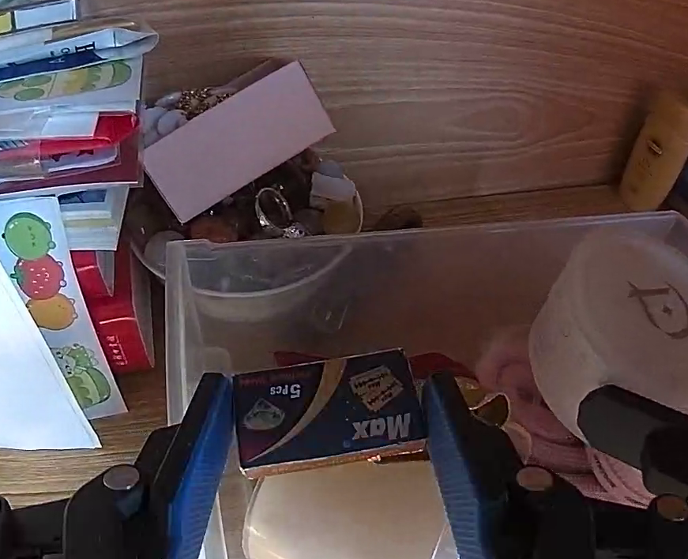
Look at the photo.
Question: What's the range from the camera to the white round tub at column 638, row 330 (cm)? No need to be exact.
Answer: Approximately 11 centimetres.

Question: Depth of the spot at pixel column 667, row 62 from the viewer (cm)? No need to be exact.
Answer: That's 30 centimetres.

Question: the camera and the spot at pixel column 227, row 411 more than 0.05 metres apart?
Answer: Yes.

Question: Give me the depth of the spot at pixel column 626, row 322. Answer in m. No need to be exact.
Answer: It's about 0.11 metres away.

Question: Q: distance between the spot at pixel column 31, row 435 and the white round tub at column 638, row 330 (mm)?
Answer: approx 220 millimetres

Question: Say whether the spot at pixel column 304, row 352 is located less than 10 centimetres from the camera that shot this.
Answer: No.

